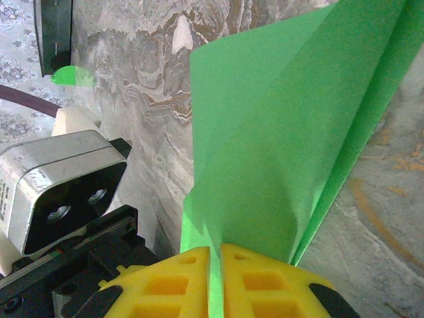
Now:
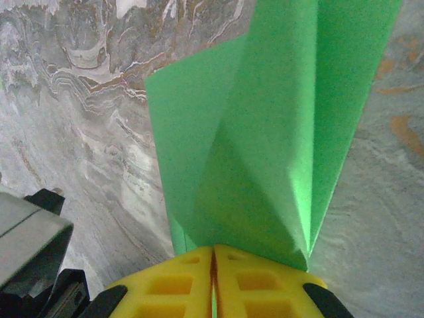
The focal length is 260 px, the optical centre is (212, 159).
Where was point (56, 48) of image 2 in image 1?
[130, 66]
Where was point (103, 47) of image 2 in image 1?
[161, 73]
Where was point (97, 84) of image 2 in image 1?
[153, 101]
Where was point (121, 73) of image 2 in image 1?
[170, 97]
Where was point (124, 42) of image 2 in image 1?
[174, 73]
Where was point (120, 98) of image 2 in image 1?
[168, 116]
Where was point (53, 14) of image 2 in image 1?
[131, 40]
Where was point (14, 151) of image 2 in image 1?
hidden
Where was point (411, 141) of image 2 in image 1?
[362, 201]
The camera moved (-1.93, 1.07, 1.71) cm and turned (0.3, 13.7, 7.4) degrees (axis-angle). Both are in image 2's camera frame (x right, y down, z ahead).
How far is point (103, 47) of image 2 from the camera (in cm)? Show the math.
In image 1: (161, 73)
Lens distortion: small
With the camera's turn undone = (161, 73) rotated by (-0.3, -13.7, -7.4) degrees = (80, 79)
Disparity in y = 79 − 47 = 32 px
Pixels from centre = 79 − 159 = -80 px
Depth = (focal length × move down − pixels from centre × move ahead) / disparity = (260 × 1.07 − (-80) × 1.71) / 32 = (278.2 − (-136.8)) / 32 = 415 / 32 = 13.0 cm
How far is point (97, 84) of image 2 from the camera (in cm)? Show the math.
In image 1: (153, 101)
Lens distortion: small
With the camera's turn undone = (153, 101) rotated by (-0.3, -13.7, -7.4) degrees = (75, 110)
Disparity in y = 110 − 84 = 26 px
Pixels from centre = 110 − 159 = -49 px
Depth = (focal length × move down − pixels from centre × move ahead) / disparity = (260 × 1.07 − (-49) × 1.71) / 26 = (278.2 − (-83.79)) / 26 = 361.99 / 26 = 13.9 cm
